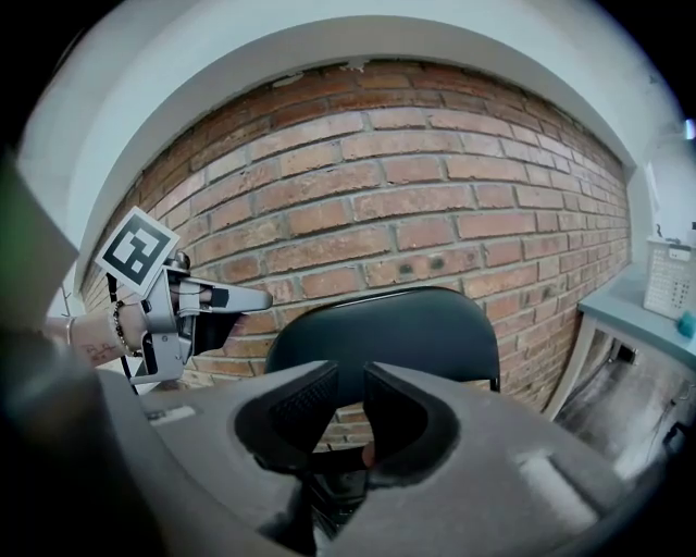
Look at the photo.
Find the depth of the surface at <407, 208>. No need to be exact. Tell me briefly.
The camera is 26 centimeters from the surface at <407, 208>.
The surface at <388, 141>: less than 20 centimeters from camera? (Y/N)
N
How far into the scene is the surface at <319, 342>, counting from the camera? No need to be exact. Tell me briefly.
25 centimeters from the camera.
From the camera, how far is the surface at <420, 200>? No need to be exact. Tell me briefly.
Close to 26 centimeters.
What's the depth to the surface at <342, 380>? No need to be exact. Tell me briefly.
Somewhere near 24 centimeters.
